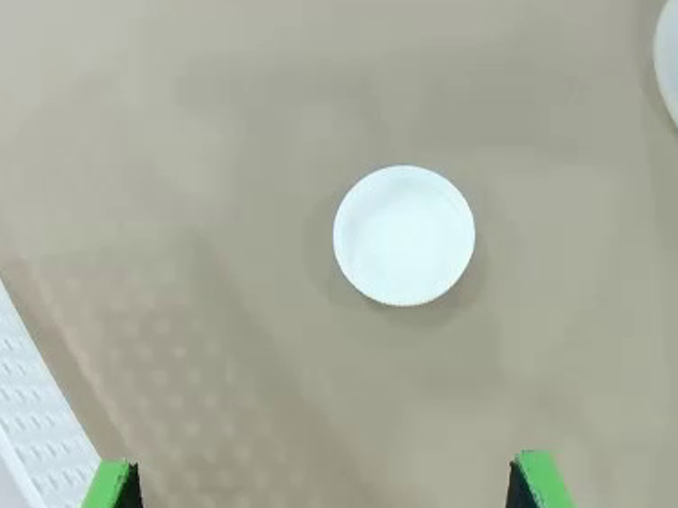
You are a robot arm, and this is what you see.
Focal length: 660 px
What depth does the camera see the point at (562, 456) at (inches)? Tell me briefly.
The distance from the camera to the point at (562, 456) is 9.3in.
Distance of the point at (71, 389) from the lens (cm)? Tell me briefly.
From the lens, the point at (71, 389) is about 25.5cm away.
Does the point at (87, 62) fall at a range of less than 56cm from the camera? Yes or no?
Yes
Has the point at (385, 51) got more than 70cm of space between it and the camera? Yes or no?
No
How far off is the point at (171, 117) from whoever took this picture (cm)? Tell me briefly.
Seen from the camera, the point at (171, 117) lies at a depth of 27.3cm.
